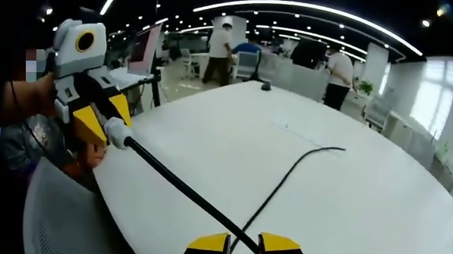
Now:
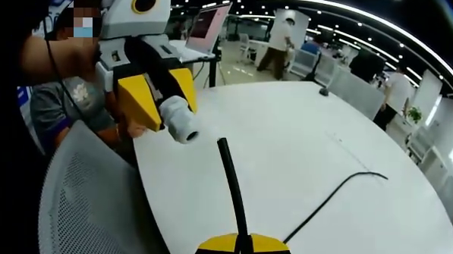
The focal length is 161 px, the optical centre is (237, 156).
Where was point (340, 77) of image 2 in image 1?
[283, 70]
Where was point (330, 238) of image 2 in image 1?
[295, 215]
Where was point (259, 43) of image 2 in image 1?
[200, 55]
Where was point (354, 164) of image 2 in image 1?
[305, 144]
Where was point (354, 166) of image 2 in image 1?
[306, 146]
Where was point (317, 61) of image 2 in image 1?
[258, 60]
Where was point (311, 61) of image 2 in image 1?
[253, 62]
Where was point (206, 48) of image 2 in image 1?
[144, 70]
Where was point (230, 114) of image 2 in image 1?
[175, 127]
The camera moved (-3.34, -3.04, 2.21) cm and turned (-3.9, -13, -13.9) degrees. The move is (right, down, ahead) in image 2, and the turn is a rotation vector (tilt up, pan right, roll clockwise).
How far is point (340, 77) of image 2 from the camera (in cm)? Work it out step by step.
Match in image 1: (283, 70)
Lens distortion: too large to triangulate
Depth ≈ 96.9 cm
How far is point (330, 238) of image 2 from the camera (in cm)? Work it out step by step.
Match in image 1: (295, 215)
Lens distortion: too large to triangulate
Depth ≈ 25.0 cm
